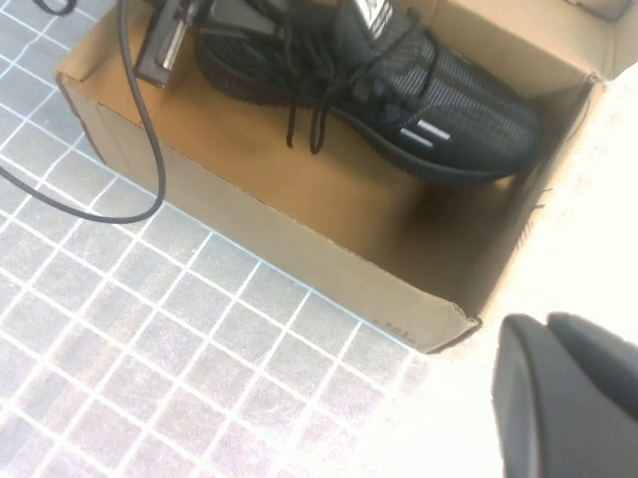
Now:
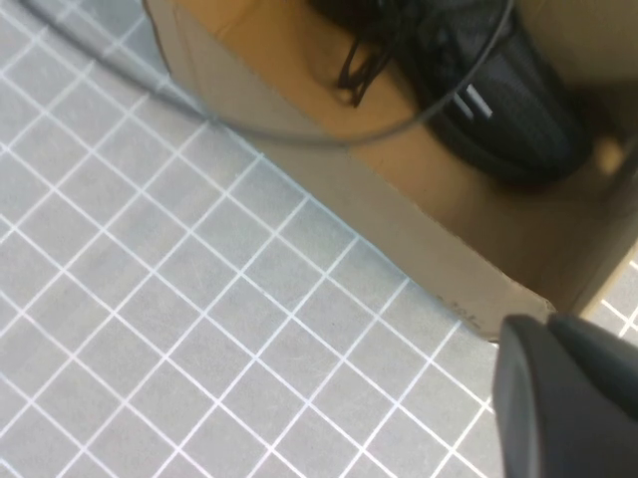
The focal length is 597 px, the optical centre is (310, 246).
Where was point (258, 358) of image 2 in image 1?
[234, 415]
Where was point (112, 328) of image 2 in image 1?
[94, 408]
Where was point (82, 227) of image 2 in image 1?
[56, 318]
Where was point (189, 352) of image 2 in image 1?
[169, 419]
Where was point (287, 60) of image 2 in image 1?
[227, 142]
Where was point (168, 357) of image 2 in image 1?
[150, 427]
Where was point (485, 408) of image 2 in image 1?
[447, 430]
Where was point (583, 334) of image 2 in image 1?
on the gripper
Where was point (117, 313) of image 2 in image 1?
[97, 393]
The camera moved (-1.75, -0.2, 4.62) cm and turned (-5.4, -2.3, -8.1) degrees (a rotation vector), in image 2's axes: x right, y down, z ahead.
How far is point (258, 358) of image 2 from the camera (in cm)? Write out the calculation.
Match in image 1: (234, 415)
Lens distortion: small
Corrected for the turn = (234, 415) rotated by (5.4, 2.3, 8.1) degrees = (241, 345)
Parallax in x = 241 − 258 = -17 px
Pixels from centre = 241 − 310 = -69 px
Depth = (focal length × move right − pixels from centre × move ahead) / parallax = (597 × (-1.75) − (-69) × 4.62) / (-17) = (-1044.75 − (-318.78)) / (-17) = -725.97 / (-17) = 42.7 cm
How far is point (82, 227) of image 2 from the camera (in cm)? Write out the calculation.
Match in image 1: (56, 318)
Lens distortion: small
Corrected for the turn = (56, 318) rotated by (5.4, 2.3, 8.1) degrees = (81, 227)
Parallax in x = 81 − 82 = -1 px, too small to triangulate
Depth by eye ≈ 43.4 cm
